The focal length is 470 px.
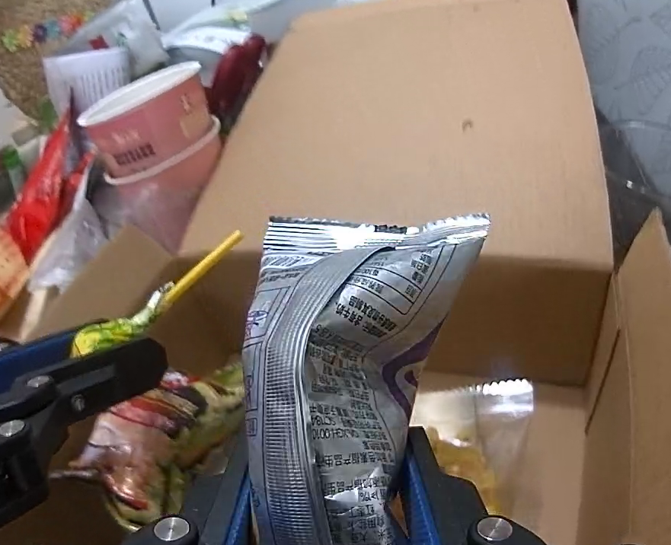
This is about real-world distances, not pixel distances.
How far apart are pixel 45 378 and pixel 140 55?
1.243ft

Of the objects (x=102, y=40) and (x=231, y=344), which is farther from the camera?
(x=102, y=40)

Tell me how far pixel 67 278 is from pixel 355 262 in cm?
20.9

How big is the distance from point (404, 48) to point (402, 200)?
0.13 metres

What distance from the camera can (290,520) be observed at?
7.9 centimetres

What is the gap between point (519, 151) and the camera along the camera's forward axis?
0.699 ft

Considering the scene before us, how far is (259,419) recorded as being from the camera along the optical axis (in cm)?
8.5

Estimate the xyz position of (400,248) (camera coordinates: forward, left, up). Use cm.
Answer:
(10.3, -1.4, 0.5)

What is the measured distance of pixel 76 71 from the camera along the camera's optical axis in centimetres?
36.0

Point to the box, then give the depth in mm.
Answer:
(633, 404), 126 mm

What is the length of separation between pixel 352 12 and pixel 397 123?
0.16 metres

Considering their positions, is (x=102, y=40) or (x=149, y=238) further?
(x=102, y=40)

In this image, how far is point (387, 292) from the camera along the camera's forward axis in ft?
0.32

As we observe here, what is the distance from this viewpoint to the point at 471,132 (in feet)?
0.75

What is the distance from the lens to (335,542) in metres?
0.08

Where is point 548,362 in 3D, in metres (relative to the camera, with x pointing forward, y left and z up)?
(0.220, -0.109, -0.044)

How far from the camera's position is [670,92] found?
1.215 feet

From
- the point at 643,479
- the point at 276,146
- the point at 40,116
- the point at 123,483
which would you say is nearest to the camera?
the point at 643,479

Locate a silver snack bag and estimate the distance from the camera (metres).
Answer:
[343,374], 0.093 metres
